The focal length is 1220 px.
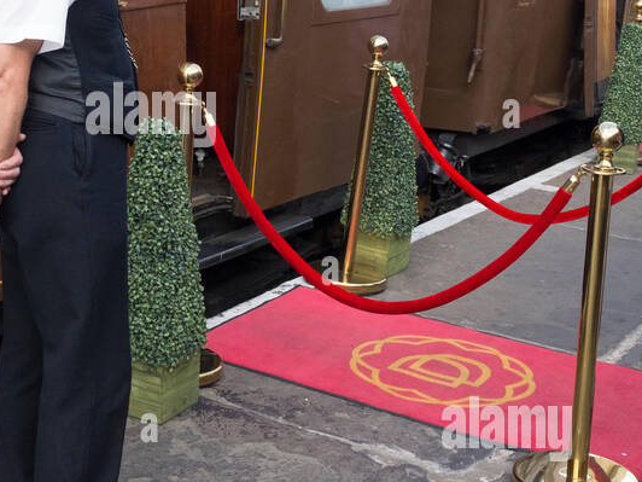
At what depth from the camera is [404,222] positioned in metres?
6.15

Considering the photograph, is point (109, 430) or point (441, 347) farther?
point (441, 347)

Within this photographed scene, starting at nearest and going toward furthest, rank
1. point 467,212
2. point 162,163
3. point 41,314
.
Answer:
point 41,314
point 162,163
point 467,212

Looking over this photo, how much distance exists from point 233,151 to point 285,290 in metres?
0.71

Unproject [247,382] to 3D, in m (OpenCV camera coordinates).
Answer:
(-0.29, 0.55, 4.76)

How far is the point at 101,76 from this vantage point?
2831mm

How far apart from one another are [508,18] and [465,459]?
4.65 m

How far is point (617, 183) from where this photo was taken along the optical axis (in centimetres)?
945

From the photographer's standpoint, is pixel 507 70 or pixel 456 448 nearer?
pixel 456 448

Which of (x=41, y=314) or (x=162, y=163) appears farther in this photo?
(x=162, y=163)

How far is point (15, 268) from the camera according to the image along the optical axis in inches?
117

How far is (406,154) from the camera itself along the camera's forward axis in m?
6.08

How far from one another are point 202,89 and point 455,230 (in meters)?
1.97

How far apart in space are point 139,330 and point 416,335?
162cm

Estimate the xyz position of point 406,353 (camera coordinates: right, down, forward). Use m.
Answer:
(0.34, 0.46, 5.19)

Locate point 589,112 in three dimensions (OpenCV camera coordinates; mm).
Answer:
(2073, -1009, 9866)

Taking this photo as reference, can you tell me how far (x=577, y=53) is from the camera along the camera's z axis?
31.9 feet

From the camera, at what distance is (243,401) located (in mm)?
4576

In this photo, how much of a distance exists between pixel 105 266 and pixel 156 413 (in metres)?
1.49

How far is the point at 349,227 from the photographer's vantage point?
6048 mm

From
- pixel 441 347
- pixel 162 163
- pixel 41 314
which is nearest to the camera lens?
pixel 41 314

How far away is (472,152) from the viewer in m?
8.61

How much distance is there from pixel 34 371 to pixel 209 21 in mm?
3118
